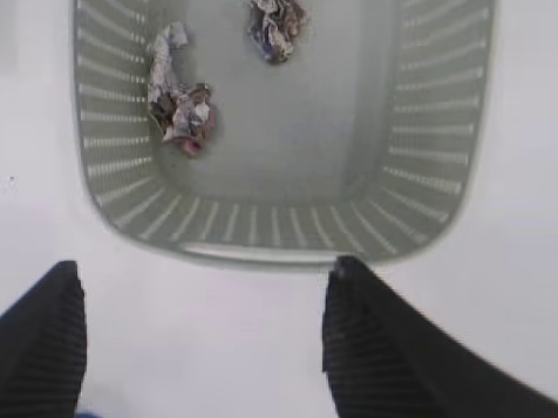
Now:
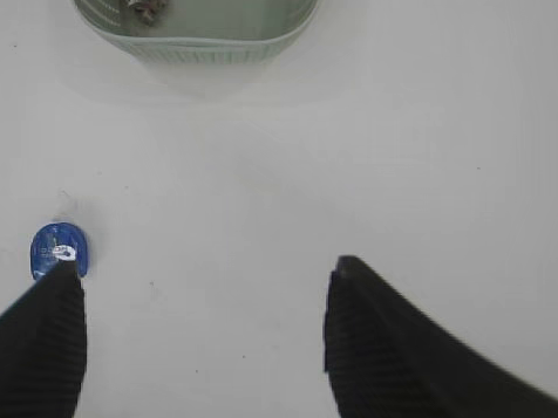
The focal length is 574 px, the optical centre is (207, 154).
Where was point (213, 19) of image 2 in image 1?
[278, 148]
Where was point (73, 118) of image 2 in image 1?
[89, 278]
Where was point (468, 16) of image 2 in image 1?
out of view
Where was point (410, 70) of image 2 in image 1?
[553, 226]
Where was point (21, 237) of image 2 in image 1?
out of view
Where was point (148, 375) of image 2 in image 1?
out of view
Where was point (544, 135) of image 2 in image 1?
out of view
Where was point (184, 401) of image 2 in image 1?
out of view
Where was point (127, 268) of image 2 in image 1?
out of view
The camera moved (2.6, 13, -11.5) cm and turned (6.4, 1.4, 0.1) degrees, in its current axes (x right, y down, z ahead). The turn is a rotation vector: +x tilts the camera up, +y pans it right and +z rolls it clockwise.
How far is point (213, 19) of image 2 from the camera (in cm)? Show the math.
Same point in image 1: (278, 148)
Lens distortion: small
Without the rotation = (278, 148) rotated by (-6.4, -1.4, -0.1) degrees = (264, 212)
Shift in y = 212 - 19 = 193 px
Pixels from centre = 212 - 154 = 58 px
Depth = (focal length * move down - pixels from centre * move ahead) / shift = (574 * 13 - 58 * (-11.5)) / 193 = (7462 - (-667)) / 193 = 8129 / 193 = 42.1 cm
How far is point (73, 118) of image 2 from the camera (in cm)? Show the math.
Same point in image 1: (89, 278)
Lens distortion: small
Without the rotation = (89, 278) rotated by (-6.4, -1.4, -0.1) degrees = (71, 348)
Shift in y = 348 - 118 = 230 px
Pixels from centre = 348 - 154 = 194 px
Depth = (focal length * move down - pixels from centre * move ahead) / shift = (574 * 13 - 194 * (-11.5)) / 230 = (7462 - (-2231)) / 230 = 9693 / 230 = 42.1 cm
